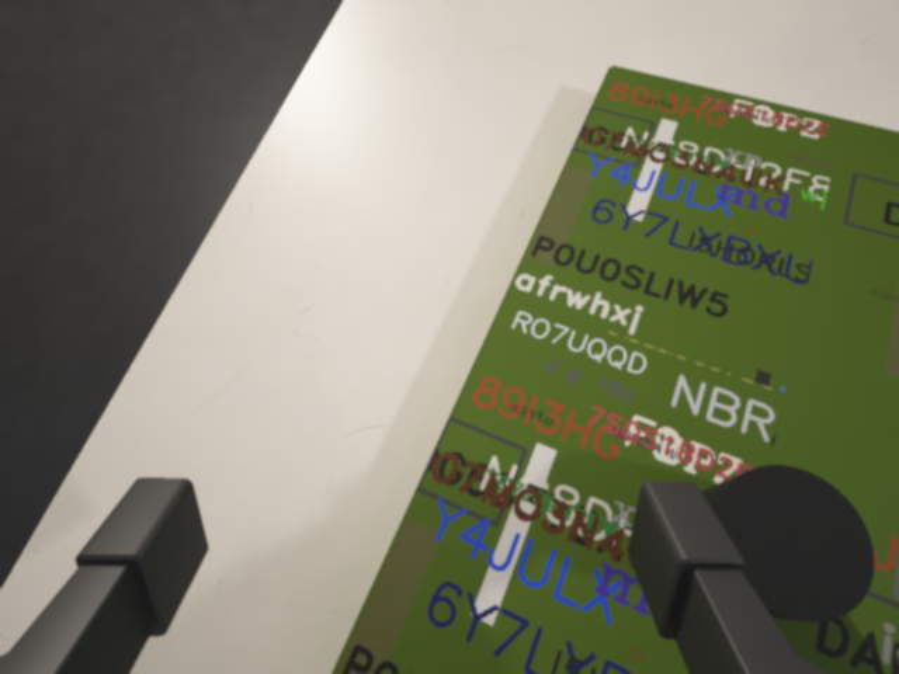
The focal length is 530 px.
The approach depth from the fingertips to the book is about 1.8 inches.
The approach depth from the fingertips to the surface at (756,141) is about 4.0 inches.
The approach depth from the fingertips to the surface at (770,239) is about 2.9 inches.
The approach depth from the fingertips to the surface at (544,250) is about 3.0 inches.
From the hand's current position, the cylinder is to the right.
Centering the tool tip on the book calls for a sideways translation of 2.4 inches right.
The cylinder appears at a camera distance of 3.9 inches.
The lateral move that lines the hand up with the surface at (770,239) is 3.9 inches right.
